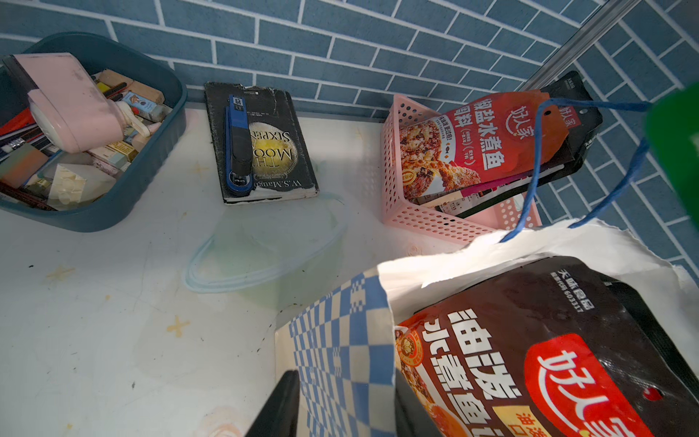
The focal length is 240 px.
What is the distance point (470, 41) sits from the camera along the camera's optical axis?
49.1cm

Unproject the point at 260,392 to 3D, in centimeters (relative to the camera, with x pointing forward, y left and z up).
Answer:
(29.4, 9.8, -17.9)

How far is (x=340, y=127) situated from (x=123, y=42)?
352 millimetres

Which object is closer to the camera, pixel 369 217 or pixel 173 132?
pixel 173 132

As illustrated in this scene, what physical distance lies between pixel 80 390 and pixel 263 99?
0.436 m

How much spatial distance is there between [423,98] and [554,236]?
53.8 cm

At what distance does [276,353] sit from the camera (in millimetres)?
307

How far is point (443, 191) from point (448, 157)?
0.182ft

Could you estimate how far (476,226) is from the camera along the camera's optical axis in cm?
45.5

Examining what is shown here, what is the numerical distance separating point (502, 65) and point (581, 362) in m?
0.657

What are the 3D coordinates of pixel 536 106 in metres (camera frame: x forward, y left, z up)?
(0.382, -0.303, 0.185)

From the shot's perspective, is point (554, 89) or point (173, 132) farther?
point (554, 89)

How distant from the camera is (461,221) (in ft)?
1.465

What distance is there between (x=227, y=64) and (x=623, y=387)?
54.9 centimetres

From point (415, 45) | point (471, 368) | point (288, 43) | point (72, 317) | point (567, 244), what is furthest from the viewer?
point (415, 45)

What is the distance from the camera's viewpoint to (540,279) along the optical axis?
16.8 centimetres

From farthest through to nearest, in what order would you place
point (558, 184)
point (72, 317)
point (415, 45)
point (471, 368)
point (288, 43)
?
point (558, 184)
point (415, 45)
point (288, 43)
point (72, 317)
point (471, 368)

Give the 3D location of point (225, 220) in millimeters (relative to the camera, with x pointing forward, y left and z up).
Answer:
(357, 170, 17)

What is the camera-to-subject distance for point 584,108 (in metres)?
0.344

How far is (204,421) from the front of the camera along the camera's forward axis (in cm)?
26.7

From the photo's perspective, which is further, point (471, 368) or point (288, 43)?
point (288, 43)

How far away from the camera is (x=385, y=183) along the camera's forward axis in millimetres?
484

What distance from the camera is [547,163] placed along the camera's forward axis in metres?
0.360
